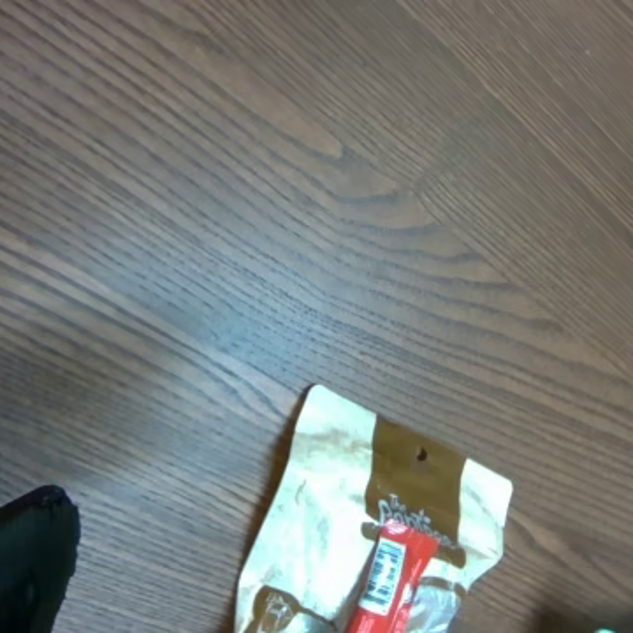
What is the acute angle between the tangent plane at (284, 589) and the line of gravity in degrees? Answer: ~65°
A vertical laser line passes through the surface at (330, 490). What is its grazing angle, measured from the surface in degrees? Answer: ~72°
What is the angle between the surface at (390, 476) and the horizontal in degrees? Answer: ~33°
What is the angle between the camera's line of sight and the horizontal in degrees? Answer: ~67°
